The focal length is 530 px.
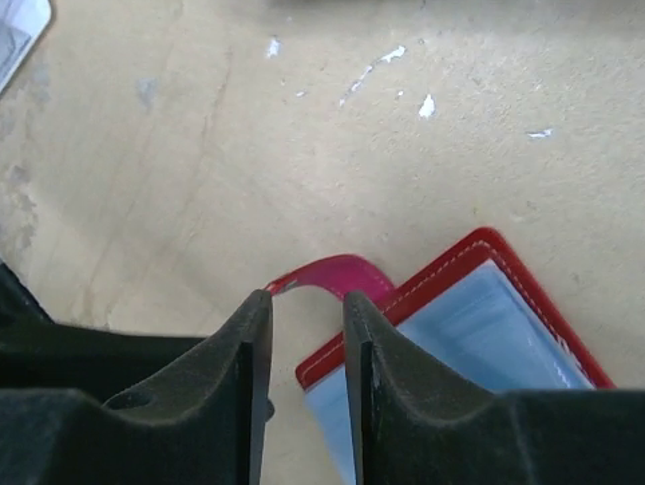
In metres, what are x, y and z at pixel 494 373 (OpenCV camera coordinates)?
(0.052, 0.039, 0.159)

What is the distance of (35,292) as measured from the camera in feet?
1.19

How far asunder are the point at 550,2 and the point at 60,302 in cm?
32.5

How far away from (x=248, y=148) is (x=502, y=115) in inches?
4.15

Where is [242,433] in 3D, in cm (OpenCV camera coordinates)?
(-1.4, 3.3, 8.9)

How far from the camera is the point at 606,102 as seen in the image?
14.1cm

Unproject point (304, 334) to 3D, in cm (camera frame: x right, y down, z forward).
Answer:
(-0.8, 3.8, 21.6)

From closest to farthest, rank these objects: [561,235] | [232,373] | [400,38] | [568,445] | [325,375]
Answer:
[568,445] → [232,373] → [561,235] → [400,38] → [325,375]

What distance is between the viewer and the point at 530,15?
148mm

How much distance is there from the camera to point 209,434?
6.2 cm

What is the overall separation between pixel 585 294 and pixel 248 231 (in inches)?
5.24

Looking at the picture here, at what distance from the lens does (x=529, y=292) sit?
157 mm

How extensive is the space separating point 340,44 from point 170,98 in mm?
98

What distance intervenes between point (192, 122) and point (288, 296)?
0.301 ft

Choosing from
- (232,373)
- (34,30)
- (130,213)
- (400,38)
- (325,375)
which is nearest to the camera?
(232,373)

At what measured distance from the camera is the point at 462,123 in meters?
0.17

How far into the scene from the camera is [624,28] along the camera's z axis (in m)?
0.14

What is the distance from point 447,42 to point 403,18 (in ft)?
0.06

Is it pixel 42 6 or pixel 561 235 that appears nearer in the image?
pixel 561 235

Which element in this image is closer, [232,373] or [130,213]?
[232,373]

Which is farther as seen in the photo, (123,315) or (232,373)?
(123,315)

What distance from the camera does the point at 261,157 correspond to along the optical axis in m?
0.22

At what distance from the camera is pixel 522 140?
0.15 metres
